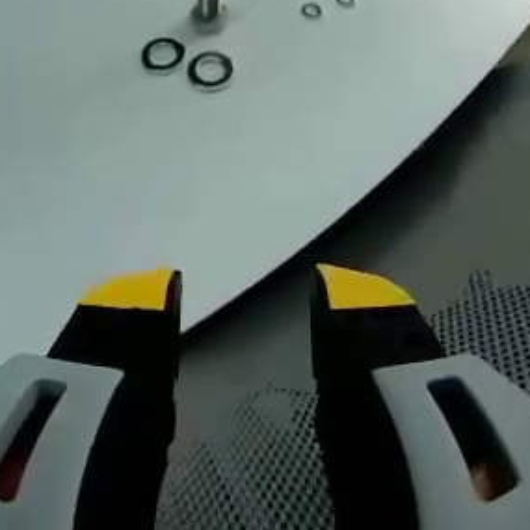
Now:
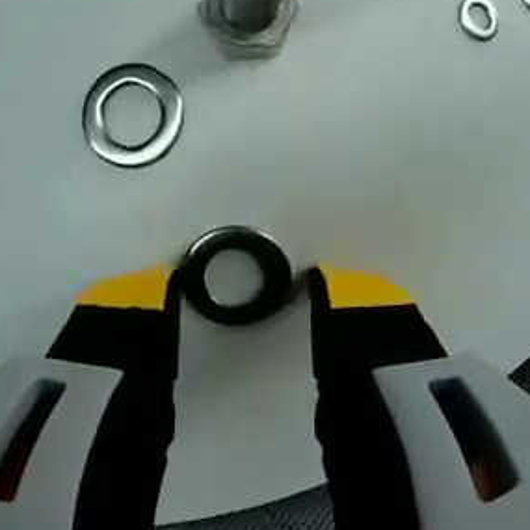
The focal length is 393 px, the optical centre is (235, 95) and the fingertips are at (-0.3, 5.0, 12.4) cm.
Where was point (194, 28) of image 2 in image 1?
[186, 26]
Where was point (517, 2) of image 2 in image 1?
[335, 2]
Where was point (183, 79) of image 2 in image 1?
[183, 42]
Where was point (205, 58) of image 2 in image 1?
[191, 35]
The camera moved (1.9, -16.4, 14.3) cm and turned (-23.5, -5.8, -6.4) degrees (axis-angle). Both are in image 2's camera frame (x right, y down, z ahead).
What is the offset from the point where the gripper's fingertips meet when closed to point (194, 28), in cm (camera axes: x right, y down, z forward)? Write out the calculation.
In image 1: (186, 26)
Lens distortion: small
With the camera's turn undone = (186, 26) rotated by (23.5, 5.8, 6.4) degrees = (241, -167)
Shift in y = -167 - 28 = -195 px
Pixels from centre = -167 - 95 = -262 px
Depth = (focal length × move down - pixels from centre × move ahead) / shift = (393 × (-16.4) - (-262) × 14.3) / (-195) = (-6445.2 - (-3746.6)) / (-195) = -2698.6 / (-195) = 13.8 cm
Right of the camera = (x - centre x) × depth / focal length = (194 - 235) × 13.8 / 393 = -1.4 cm
Down from the camera = (y - centre y) × depth / focal length = (28 - 95) × 13.8 / 393 = -2.4 cm
Offset = (right, down, depth) - fingertips = (-1.4, -2.4, 13.8) - (-0.3, 5.0, 12.4) = (-1.1, -7.4, 1.4) cm
Between the fingers? no
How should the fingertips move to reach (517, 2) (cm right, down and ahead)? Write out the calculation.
In image 1: (335, 2)
Lens distortion: large, but it mostly cancels out here
With the camera's turn undone = (335, 2) rotated by (23.5, 5.8, 6.4) degrees = (429, -188)
Shift in y = -188 - 2 = -190 px
Pixels from centre = -188 - 95 = -283 px
Depth = (focal length × move down - pixels from centre × move ahead) / shift = (393 × (-16.4) - (-283) × 14.3) / (-190) = (-6445.2 - (-4046.9)) / (-190) = -2398.3 / (-190) = 12.6 cm
Right of the camera ≈ 11.5 cm
Down from the camera ≈ -3.8 cm
Offset = (right, down, depth) - fingertips = (11.5, -3.8, 12.6) - (-0.3, 5.0, 12.4) = (11.8, -8.8, 0.2) cm
Between the fingers? no
